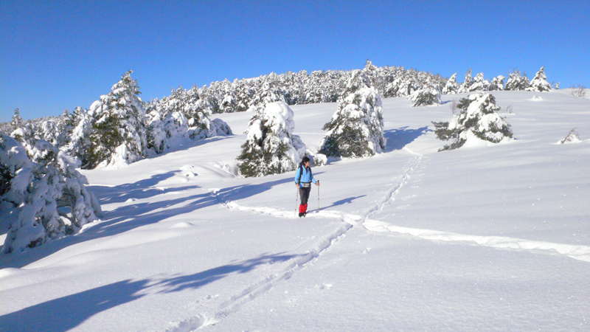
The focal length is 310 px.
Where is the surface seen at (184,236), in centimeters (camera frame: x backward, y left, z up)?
(-673, 243, -154)

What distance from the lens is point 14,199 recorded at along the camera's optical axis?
27.9 ft

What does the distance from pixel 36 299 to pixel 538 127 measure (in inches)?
1438

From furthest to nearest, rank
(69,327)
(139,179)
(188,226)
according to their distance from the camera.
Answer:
1. (139,179)
2. (188,226)
3. (69,327)

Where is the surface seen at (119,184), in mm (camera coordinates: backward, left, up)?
(-19500, 11108, -1193)

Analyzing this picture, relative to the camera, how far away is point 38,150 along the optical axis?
965 centimetres

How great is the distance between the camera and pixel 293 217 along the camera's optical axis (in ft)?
27.5

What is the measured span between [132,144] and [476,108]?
93.1 feet

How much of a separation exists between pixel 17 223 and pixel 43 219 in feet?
2.16

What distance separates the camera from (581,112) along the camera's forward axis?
37.5 m

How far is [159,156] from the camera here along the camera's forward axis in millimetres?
29047

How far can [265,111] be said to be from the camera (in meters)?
21.4

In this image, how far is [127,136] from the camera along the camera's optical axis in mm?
26672

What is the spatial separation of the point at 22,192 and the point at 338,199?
9.09 meters

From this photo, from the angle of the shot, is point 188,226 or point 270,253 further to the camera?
point 188,226

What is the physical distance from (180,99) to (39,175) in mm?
46848

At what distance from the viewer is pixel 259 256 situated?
501cm

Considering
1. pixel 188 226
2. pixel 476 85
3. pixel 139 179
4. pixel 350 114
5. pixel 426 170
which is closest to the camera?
pixel 188 226

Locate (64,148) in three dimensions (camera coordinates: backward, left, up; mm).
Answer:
(-33469, 25086, 1886)

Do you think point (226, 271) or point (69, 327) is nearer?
point (69, 327)

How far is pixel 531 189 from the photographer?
24.5 ft

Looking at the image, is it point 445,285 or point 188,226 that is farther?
point 188,226

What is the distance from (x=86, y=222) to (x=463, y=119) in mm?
25451
